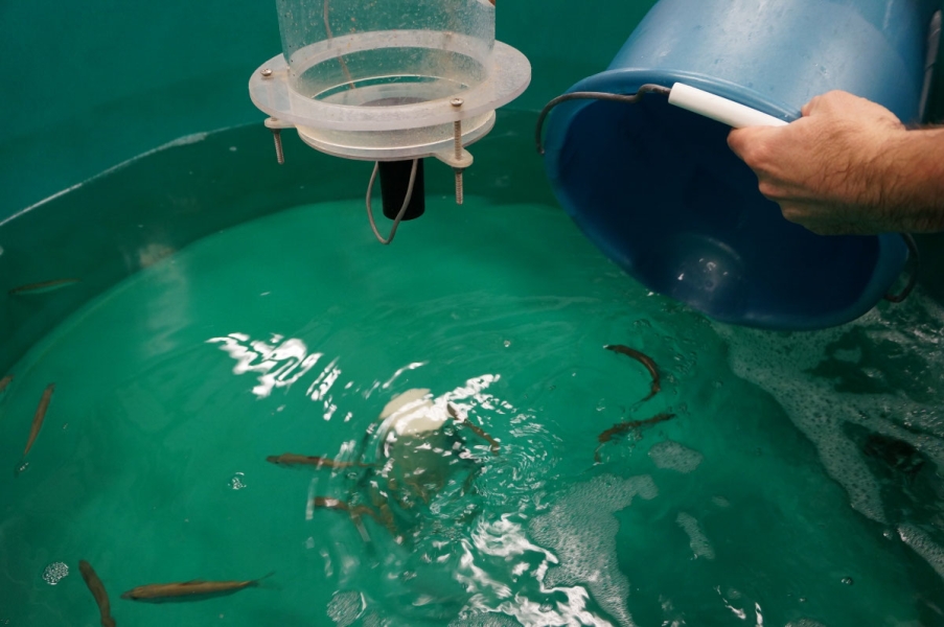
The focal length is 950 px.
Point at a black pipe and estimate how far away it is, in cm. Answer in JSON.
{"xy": [399, 188], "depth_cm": 90.2}
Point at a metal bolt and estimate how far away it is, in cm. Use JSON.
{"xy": [458, 155], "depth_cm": 80.8}
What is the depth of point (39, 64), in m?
1.214
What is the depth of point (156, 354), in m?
1.133
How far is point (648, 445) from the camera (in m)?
1.025
